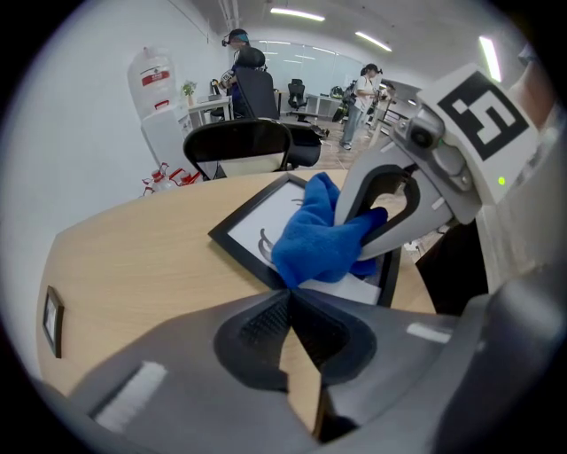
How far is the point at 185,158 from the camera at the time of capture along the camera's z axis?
868mm

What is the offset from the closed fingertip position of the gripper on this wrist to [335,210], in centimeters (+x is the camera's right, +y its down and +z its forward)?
(4.3, -7.0, 2.0)

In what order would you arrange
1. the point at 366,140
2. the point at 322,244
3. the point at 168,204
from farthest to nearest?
the point at 366,140 → the point at 168,204 → the point at 322,244

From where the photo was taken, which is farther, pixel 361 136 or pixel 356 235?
pixel 361 136

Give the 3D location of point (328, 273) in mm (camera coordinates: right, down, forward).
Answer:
(36, 39, 105)

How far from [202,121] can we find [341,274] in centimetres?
273.4

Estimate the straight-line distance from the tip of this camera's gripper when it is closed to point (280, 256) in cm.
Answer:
3.4

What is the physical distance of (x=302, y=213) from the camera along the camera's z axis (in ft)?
0.40

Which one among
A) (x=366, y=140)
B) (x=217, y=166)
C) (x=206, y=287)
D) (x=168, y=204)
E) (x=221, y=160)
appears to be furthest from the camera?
(x=366, y=140)

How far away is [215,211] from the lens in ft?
0.56

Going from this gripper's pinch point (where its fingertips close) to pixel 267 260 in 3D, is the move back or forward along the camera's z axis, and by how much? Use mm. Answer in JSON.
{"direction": "forward", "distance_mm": 21}

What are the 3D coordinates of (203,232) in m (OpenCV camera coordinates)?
(-0.103, 0.008, 0.152)

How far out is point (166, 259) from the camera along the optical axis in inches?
5.04

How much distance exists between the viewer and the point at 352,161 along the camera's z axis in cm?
195.6

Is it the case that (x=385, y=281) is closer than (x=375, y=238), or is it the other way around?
(x=375, y=238)

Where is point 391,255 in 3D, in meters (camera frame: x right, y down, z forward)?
(0.134, 0.037, 0.141)

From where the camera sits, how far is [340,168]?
1786 mm

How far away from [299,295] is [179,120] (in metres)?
1.27

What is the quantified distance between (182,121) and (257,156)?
2.701 ft

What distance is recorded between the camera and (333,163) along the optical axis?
1836mm

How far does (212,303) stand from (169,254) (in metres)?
0.08

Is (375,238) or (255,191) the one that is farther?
(255,191)

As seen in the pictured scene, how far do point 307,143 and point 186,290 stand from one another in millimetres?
1281

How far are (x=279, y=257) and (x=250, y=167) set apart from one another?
2.084 ft

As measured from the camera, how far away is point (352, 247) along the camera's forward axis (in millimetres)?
102

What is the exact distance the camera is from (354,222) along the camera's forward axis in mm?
111

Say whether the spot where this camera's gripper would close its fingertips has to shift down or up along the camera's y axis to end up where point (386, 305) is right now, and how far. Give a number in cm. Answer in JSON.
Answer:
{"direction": "down", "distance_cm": 3.1}
